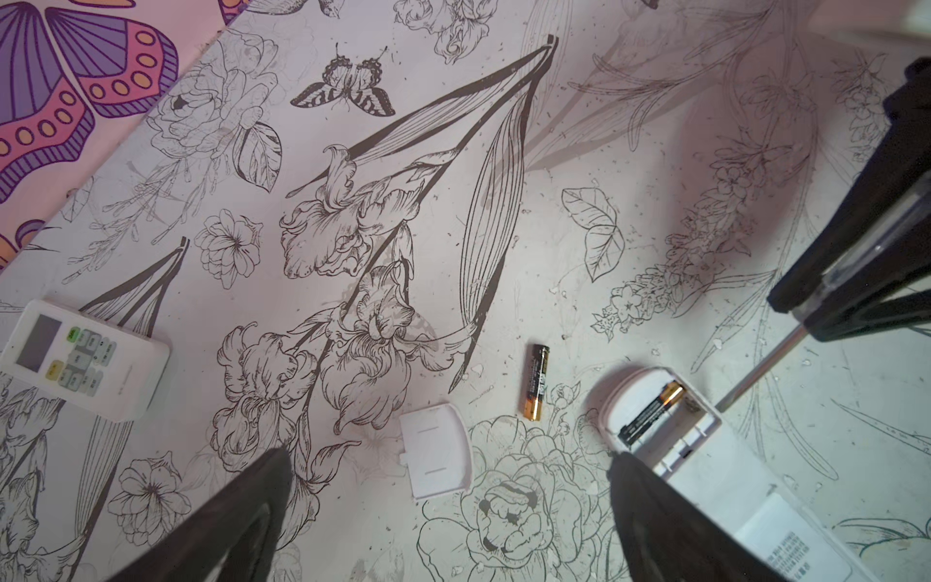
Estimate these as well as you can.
Prompt: If the batteries were pushed to the left in the image, would it end up nearer the photo's centre?
Response: yes

Prompt: Would you be wrong to say the batteries is in neither the centre nor the left of the picture?
Response: no

